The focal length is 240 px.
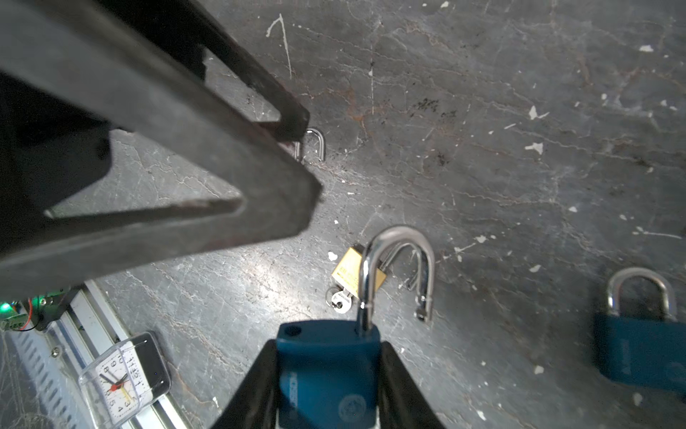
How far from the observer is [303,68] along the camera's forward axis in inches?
9.03

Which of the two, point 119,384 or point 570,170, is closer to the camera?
point 570,170

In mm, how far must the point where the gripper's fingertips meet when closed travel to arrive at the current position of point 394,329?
108

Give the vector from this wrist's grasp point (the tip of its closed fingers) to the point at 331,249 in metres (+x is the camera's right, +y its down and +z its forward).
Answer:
(0.004, -0.023, 0.109)

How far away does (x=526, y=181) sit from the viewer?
0.17 metres

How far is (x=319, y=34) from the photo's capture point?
229 mm

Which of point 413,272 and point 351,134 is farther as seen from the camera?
point 351,134

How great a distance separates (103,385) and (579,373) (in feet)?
1.22

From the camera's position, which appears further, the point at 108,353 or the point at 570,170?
the point at 108,353

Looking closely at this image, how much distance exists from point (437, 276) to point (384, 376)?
0.12m

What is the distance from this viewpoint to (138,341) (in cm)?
22.7

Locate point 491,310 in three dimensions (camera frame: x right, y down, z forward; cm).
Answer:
(11.6, 6.3, 16.9)

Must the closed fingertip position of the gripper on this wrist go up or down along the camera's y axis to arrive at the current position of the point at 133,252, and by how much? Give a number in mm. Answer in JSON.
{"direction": "up", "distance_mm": 43}

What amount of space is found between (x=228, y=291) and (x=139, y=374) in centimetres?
10.4

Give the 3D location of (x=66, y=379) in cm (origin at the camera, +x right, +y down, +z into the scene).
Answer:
(-28.1, 16.7, 25.8)

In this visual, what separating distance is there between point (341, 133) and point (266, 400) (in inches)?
7.46

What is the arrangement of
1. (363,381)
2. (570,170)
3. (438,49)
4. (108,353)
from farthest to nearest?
(108,353) → (438,49) → (570,170) → (363,381)

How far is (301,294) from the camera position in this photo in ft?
0.67

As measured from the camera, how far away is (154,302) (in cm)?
24.4

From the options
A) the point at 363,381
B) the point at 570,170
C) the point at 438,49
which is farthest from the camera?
the point at 438,49

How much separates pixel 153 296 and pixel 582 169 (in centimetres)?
37.7

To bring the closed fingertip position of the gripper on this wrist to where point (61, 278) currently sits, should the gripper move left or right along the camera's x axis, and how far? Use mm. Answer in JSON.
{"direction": "left", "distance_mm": 53}

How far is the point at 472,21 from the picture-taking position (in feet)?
0.64

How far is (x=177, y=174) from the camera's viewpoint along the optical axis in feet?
0.84

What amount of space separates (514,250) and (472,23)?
0.561ft

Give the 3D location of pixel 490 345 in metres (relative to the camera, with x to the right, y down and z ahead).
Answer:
(0.113, 0.085, 0.166)

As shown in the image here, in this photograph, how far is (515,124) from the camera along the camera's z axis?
0.584 ft
